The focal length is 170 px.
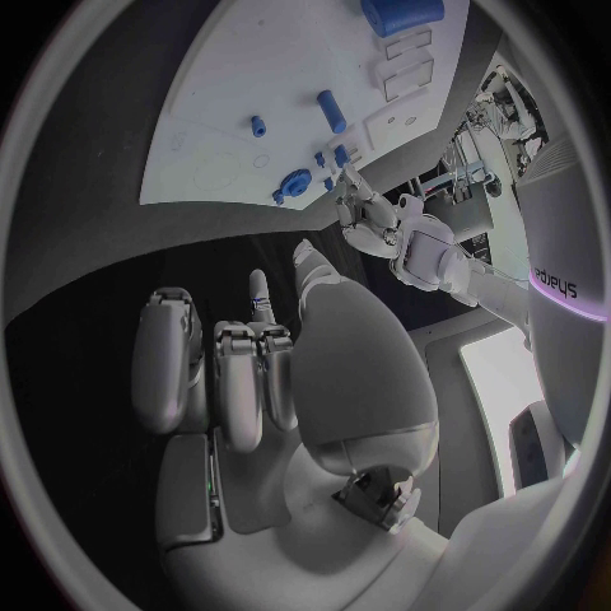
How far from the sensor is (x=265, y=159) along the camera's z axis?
201 millimetres

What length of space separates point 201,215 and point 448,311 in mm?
3141

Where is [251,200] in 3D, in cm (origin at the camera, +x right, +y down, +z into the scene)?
(-9.1, -15.2, 28.3)

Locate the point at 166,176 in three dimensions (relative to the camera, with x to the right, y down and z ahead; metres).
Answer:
(-0.147, -0.112, 0.131)

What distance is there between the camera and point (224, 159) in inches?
6.44

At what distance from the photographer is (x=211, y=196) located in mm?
213

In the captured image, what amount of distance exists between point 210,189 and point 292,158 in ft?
0.410

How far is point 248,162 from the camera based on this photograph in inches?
7.46

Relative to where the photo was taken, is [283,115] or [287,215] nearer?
[283,115]

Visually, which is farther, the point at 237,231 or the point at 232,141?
the point at 237,231

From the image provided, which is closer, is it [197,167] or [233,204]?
[197,167]

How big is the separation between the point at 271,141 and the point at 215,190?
0.320 feet

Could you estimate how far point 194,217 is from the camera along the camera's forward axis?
0.236 metres

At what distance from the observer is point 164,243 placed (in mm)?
241

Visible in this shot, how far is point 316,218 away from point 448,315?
2768mm

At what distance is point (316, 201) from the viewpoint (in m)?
0.455

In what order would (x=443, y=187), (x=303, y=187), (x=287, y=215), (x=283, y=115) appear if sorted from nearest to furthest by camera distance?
(x=283, y=115)
(x=303, y=187)
(x=287, y=215)
(x=443, y=187)

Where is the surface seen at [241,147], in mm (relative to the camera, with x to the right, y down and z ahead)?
(-69, -146, 159)

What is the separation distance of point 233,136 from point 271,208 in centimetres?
23.0

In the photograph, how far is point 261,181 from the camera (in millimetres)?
245

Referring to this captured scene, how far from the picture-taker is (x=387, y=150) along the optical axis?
28.9 centimetres

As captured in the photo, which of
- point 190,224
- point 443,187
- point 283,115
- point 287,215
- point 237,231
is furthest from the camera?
point 443,187
